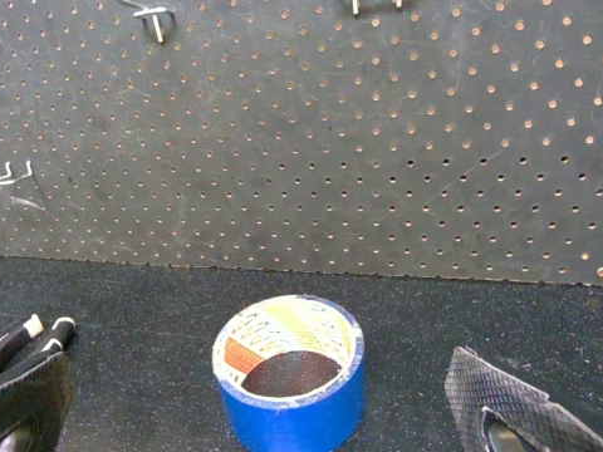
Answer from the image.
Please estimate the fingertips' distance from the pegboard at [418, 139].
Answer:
About 0.258m straight-line.
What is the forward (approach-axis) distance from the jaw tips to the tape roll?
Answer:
Roughly 0.129m ahead of the tips.
